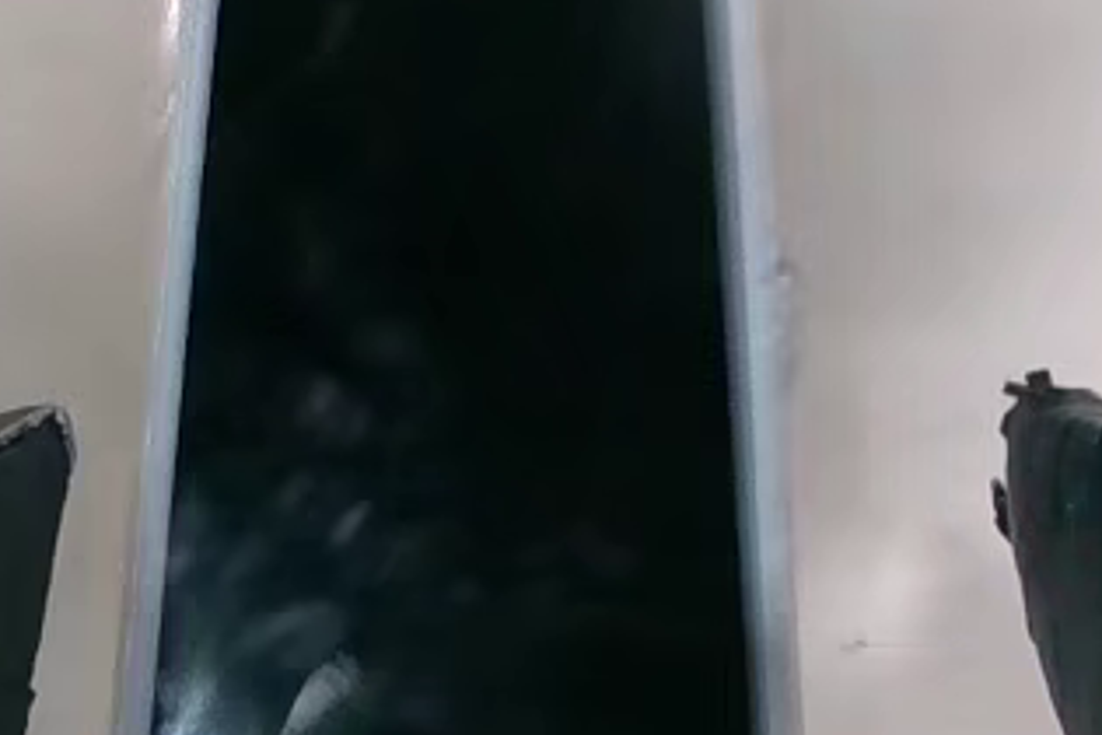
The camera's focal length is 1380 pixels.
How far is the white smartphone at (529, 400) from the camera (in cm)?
11.3
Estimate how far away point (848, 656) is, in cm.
12.2
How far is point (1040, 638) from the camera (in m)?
0.093
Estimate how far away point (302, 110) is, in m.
0.118
